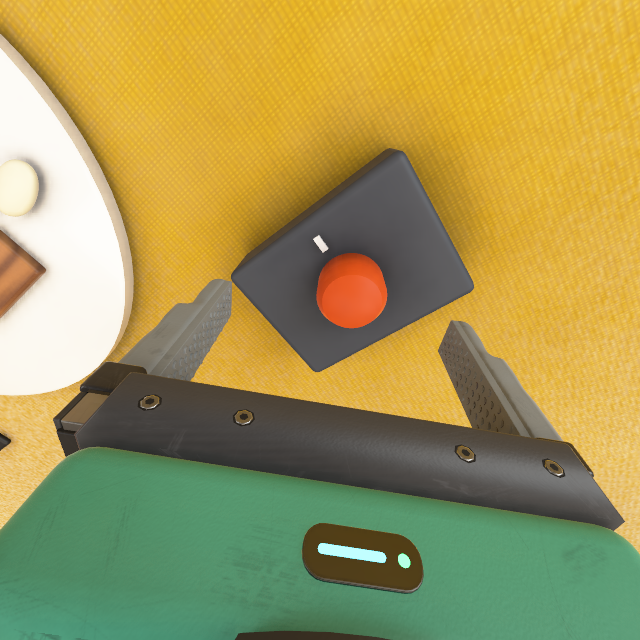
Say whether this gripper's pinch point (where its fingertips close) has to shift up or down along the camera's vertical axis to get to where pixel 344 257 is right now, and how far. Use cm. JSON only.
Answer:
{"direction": "up", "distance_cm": 3.6}

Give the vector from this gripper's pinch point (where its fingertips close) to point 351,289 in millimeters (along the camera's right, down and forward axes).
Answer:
(8, -15, 12)

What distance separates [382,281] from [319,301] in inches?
1.51

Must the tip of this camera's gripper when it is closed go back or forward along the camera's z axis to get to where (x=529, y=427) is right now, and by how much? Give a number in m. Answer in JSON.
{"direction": "back", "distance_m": 0.064}

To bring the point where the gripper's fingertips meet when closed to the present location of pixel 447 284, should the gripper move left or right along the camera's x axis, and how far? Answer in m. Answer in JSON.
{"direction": "right", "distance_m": 0.071}

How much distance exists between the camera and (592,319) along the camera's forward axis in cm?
25.8

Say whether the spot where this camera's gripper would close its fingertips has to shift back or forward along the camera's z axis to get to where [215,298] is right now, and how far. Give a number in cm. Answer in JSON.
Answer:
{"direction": "back", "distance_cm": 2.5}

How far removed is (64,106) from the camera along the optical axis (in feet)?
0.669

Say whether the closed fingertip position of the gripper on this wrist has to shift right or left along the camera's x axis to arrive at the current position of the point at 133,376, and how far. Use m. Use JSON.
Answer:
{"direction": "left", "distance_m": 0.054}

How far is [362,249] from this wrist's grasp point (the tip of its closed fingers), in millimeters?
53

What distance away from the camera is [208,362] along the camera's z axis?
11.94 inches

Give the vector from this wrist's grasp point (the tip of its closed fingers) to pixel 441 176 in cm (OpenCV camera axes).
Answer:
(7.1, -9.4, 4.7)

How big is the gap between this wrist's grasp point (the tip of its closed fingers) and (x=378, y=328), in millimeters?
65

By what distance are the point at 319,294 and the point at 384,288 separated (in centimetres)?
3.8

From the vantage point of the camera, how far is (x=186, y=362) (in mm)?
113

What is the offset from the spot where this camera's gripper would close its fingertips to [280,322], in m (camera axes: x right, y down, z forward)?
(-0.038, 0.003, 0.059)

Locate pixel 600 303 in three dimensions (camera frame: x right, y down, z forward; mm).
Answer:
(221, -13, 251)

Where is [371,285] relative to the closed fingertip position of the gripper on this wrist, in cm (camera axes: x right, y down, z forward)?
(1.9, -1.8, 1.2)

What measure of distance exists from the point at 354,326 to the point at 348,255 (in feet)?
0.141

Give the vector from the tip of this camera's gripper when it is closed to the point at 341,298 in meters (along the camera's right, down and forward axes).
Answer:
(0.002, -0.011, 0.015)
